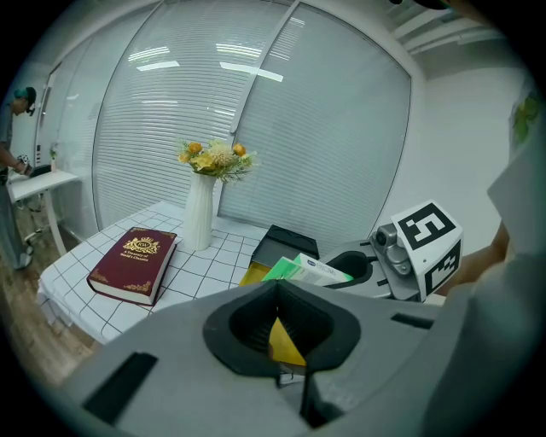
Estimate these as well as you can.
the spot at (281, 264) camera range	12.9cm
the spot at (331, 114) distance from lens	56.0cm
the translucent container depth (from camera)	No translucent container in this image
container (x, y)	(253, 276)
